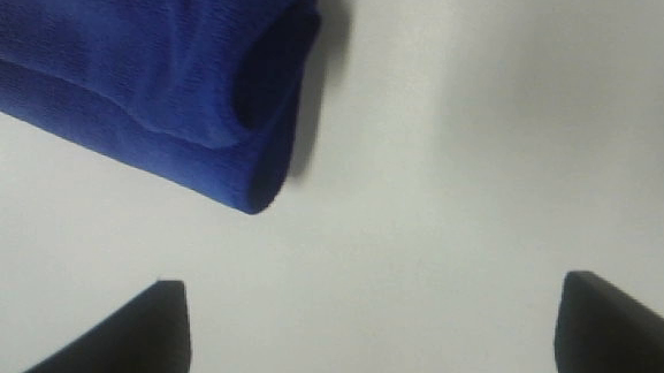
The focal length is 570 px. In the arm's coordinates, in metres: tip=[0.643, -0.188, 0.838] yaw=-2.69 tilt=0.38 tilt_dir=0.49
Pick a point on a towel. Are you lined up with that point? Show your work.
Towel: pixel (157, 32)
Going straight down, the gripper lands at: (455, 179)
Gap right in the image ≈ -0.089 m
Gap up in the image ≈ 0.046 m
Image right, in the arm's axes = (cos(yaw), sin(yaw)) = (cos(-2.69), sin(-2.69)) = (-0.900, -0.436)
Image up, in the arm's axes = (-sin(yaw), cos(yaw)) = (0.436, -0.900)
Move = gap right * image right + gap up * image up = -0.089 * (-0.900, -0.436) + 0.046 * (0.436, -0.900) = (0.100, -0.003) m
Target = tip + move = (0.643, -0.188) + (0.100, -0.003) = (0.743, -0.191) m
Length of the move = sqrt(0.100^2 + (-0.003)^2) = 0.100 m
Lined up (within 0.02 m)? 0.100 >= 0.02, so no
